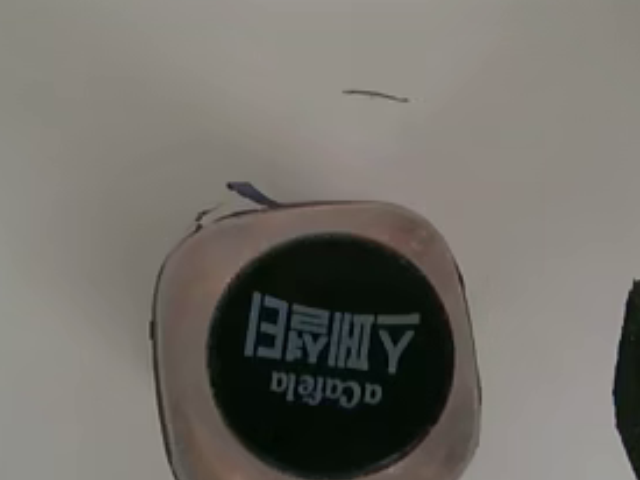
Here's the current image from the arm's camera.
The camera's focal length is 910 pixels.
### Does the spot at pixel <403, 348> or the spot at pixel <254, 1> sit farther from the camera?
spot at pixel <254, 1>

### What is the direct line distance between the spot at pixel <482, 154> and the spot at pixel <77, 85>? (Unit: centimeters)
14.1

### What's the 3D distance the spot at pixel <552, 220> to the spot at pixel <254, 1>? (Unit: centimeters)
12.9

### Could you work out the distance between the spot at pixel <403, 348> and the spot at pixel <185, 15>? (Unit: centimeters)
21.4

